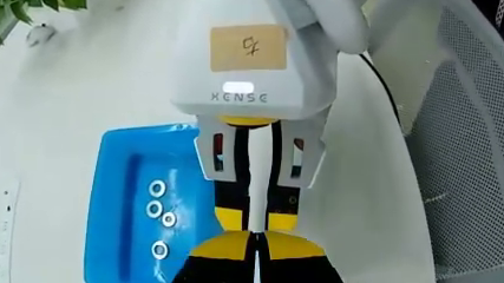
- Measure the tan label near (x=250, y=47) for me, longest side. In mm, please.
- 26 millimetres
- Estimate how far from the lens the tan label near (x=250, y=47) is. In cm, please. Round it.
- 8 centimetres
